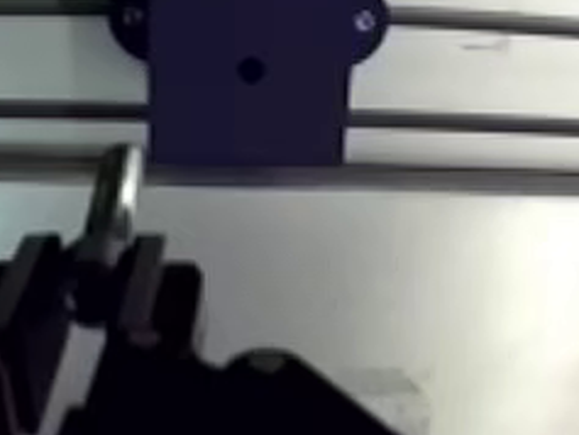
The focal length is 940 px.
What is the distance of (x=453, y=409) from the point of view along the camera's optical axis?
0.510 metres

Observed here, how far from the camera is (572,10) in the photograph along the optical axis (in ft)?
1.324

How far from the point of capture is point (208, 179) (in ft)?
1.420

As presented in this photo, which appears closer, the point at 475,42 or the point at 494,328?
the point at 475,42

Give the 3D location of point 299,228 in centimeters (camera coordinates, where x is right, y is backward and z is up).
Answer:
(0.5, -44.6, -0.5)

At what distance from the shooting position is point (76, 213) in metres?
0.430

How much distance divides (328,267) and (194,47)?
0.162m

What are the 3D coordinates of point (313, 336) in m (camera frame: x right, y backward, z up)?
(0.013, -0.478, -0.061)

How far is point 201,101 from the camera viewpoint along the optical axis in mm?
342

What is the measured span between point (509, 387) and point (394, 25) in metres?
0.218

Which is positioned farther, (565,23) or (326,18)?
(565,23)

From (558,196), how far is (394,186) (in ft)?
0.269

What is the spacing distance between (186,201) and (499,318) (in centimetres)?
17.4

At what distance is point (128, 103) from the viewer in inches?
16.48

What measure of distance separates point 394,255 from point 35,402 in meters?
0.323

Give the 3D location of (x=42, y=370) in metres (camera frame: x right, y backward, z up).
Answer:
(-0.041, -0.151, -0.026)

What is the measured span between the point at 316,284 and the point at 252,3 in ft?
0.583

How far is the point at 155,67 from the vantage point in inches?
13.10

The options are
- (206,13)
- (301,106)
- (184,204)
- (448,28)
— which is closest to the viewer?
(206,13)

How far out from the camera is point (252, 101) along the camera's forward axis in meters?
0.343

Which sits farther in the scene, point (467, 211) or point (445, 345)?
point (445, 345)

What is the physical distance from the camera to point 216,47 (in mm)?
331

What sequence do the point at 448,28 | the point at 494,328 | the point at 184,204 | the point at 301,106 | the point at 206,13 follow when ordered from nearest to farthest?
the point at 206,13 → the point at 301,106 → the point at 448,28 → the point at 184,204 → the point at 494,328
